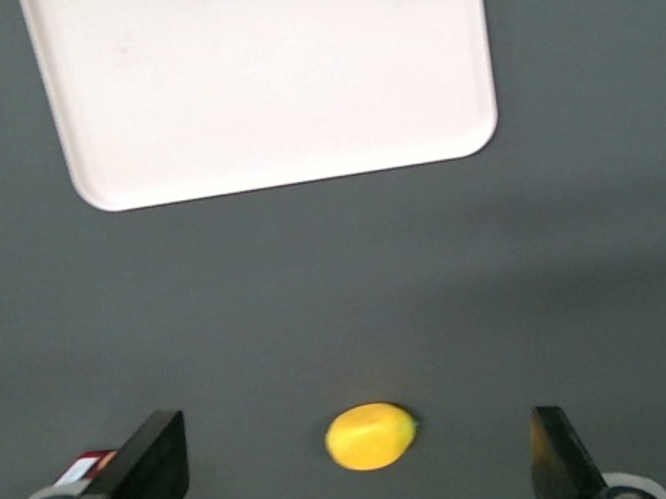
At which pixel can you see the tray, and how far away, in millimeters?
[256, 23], 503 millimeters

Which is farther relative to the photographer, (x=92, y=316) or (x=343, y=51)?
(x=92, y=316)

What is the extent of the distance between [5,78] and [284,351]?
13.80 inches

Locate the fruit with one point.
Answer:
(371, 437)

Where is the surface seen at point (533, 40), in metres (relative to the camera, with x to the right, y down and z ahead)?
(0.167, -0.174, 0.472)

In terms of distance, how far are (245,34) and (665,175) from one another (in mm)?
383

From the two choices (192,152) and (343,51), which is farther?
(192,152)

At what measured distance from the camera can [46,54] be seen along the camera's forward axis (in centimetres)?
53.6

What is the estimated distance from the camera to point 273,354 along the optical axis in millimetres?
593

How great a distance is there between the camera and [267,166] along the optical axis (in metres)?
0.538

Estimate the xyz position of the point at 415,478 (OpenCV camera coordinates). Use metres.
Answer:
(0.085, 0.233, 0.610)

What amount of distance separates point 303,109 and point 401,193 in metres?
0.113

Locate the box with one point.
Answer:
(91,466)

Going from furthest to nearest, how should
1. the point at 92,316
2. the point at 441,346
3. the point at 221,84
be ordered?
the point at 92,316 > the point at 441,346 > the point at 221,84

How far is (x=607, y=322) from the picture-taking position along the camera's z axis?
1.746ft

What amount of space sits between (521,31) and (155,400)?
1.626 ft

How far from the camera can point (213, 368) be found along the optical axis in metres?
0.607

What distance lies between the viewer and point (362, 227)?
21.33 inches

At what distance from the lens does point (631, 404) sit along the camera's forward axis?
55.2 cm

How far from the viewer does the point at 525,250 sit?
0.524 m
